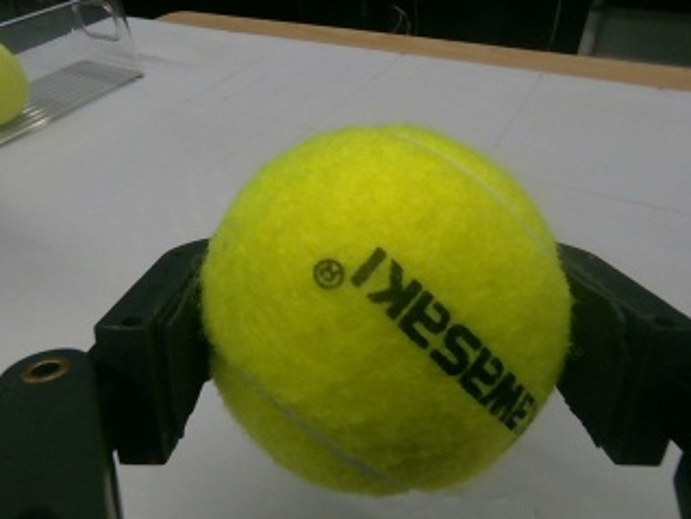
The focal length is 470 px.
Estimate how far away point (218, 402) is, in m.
0.172
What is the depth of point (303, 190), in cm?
7.0
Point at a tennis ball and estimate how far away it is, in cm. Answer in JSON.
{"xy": [385, 296], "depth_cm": 6.6}
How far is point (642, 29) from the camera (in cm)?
130.3
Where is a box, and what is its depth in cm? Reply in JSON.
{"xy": [66, 35], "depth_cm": 35.4}
